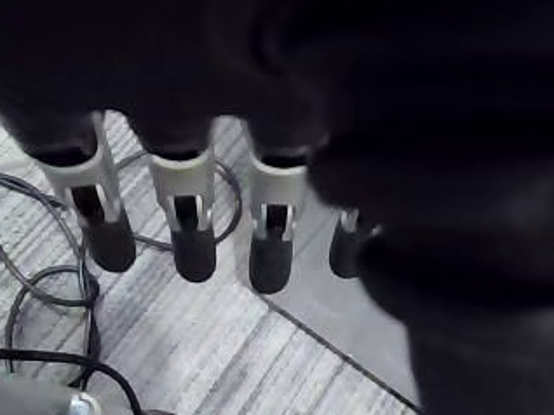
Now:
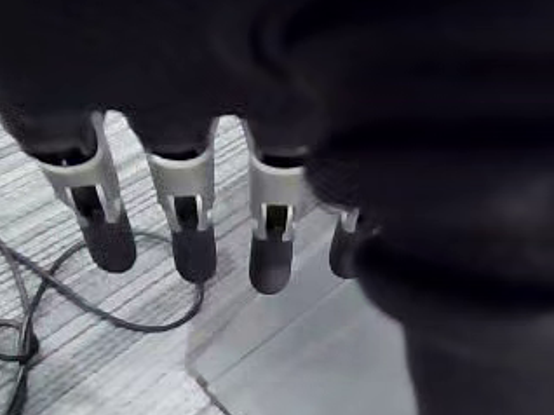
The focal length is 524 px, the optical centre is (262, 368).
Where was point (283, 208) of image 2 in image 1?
on the gripper
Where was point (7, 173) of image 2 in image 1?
hidden
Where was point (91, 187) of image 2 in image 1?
on the gripper
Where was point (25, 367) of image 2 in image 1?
[91, 308]
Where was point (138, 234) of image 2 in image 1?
hidden
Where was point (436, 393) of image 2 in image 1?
on the gripper
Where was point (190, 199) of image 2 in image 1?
on the gripper
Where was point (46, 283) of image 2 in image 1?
hidden
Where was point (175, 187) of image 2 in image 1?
on the gripper
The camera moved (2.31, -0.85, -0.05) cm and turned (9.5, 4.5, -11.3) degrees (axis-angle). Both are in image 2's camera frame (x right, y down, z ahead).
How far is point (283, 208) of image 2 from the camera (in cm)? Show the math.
In image 1: it moves with the camera, so can't triangulate
Depth by eye ~ 15.2 cm
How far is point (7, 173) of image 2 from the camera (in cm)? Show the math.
In image 1: hidden, so can't triangulate
Depth by eye ~ 54.8 cm
